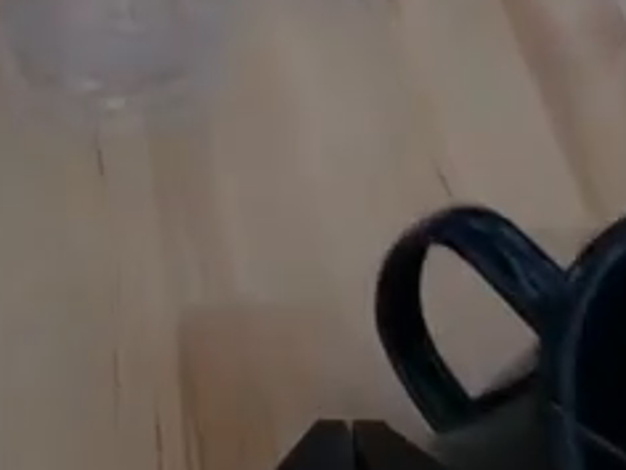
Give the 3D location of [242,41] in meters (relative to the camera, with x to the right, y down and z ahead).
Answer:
(-0.022, -0.059, 0.270)

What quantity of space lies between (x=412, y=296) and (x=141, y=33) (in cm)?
12.5

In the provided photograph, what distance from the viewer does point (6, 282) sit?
0.21 m

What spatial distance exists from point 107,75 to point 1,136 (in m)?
0.04

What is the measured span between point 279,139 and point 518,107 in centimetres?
8.5

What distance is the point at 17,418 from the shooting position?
189 mm

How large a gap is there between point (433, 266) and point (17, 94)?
0.12 m

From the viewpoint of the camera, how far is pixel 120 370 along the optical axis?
0.20m

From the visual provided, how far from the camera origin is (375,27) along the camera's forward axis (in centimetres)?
29.0

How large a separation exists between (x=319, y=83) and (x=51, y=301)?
0.361ft

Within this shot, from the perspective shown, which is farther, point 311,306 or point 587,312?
point 311,306

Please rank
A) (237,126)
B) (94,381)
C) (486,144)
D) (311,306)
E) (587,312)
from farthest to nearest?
(486,144) → (237,126) → (311,306) → (94,381) → (587,312)

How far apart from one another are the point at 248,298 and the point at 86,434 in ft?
0.18

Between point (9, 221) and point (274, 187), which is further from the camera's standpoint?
point (274, 187)

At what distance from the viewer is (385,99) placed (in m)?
0.27

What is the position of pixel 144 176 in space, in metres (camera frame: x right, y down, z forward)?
(-0.046, -0.015, 0.233)

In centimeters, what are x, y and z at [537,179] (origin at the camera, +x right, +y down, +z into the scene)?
(6.9, -1.7, 27.2)

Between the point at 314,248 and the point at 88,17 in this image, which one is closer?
the point at 314,248

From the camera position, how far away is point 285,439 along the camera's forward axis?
203 millimetres

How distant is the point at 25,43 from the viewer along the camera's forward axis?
0.25 m

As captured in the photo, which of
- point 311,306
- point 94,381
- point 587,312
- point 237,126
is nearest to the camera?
point 587,312

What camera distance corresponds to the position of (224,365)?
21.0 centimetres

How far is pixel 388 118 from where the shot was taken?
26.9cm
